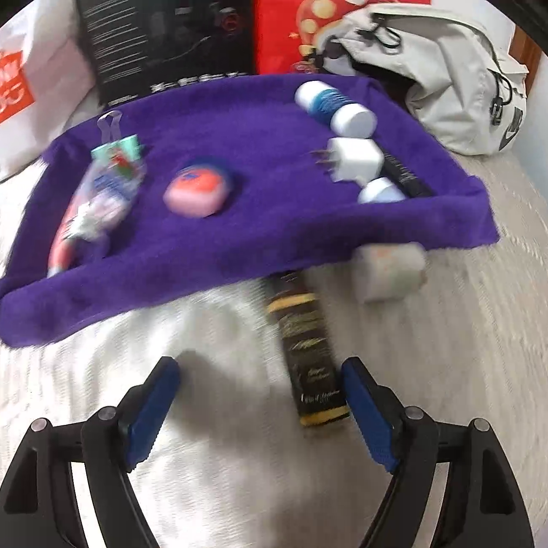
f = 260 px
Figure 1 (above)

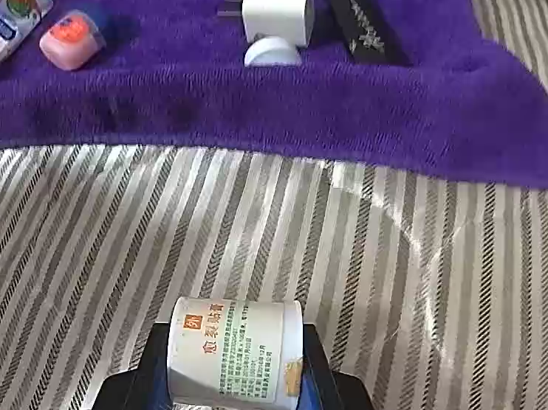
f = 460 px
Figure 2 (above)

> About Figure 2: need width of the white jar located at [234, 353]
Roughly 3.1 cm
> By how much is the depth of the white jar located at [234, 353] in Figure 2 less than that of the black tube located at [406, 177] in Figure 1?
5.4 cm
